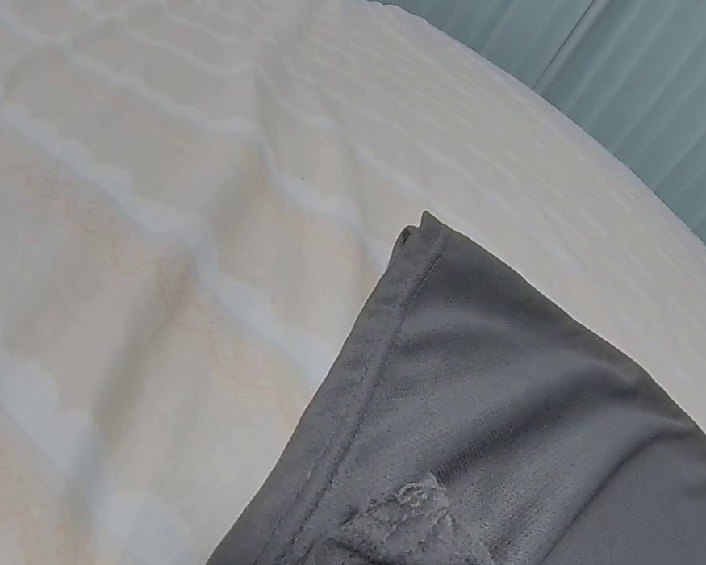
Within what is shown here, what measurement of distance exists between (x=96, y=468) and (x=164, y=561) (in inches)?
1.14

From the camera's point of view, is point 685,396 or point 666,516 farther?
point 685,396

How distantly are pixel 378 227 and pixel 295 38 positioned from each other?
0.318 m

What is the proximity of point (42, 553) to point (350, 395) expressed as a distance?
9.7cm

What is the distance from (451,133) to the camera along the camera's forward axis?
1.289 ft

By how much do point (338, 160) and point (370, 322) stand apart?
124mm

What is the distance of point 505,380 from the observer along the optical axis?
0.534 feet

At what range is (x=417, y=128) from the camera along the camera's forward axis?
14.04 inches

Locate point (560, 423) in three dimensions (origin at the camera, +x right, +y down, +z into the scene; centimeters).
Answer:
(8.9, 5.5, 16.2)

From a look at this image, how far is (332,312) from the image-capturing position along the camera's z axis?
15.9 cm

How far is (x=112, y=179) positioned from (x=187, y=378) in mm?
100

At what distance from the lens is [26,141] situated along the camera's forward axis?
0.158m

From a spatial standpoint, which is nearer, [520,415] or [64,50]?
[520,415]

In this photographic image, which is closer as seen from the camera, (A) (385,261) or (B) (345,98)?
(A) (385,261)

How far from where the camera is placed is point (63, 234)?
5.10 inches

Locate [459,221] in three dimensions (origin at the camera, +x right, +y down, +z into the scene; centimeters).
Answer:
(6.5, -3.9, 26.3)

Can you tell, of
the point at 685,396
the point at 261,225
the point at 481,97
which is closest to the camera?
the point at 261,225

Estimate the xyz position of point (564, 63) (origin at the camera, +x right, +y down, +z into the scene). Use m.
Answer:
(0.675, -0.727, 1.267)

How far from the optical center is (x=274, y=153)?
22.1 centimetres

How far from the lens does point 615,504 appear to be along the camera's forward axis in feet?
0.489

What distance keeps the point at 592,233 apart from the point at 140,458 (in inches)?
16.99

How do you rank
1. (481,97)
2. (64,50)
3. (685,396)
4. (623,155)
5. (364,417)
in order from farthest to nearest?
(623,155), (481,97), (685,396), (64,50), (364,417)

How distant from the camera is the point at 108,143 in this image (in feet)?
0.585
